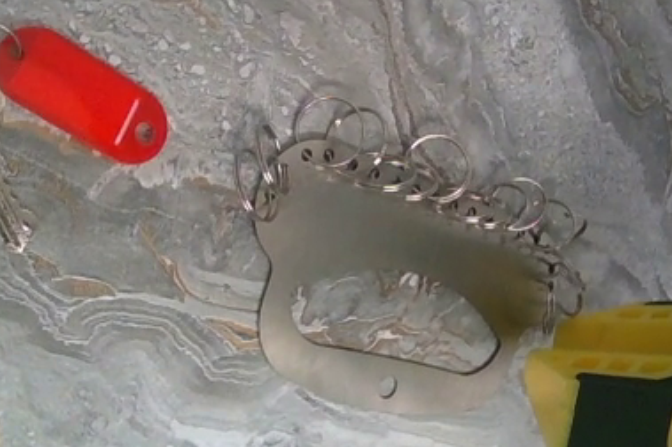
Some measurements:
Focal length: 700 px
For someone standing behind the camera and looking the same way, is the red tag at x=46, y=75 to their right or left?
left
If this photo were flipped vertically, which side would the red tag at x=46, y=75 be on, left or right?
left
